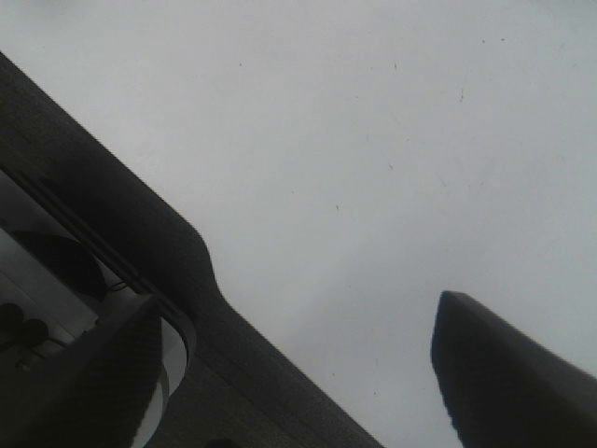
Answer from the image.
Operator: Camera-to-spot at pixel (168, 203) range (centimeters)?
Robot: 35.7cm
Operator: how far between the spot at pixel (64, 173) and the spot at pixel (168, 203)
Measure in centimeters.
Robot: 76.9cm
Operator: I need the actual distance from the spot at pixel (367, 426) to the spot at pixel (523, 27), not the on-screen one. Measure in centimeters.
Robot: 34.3cm
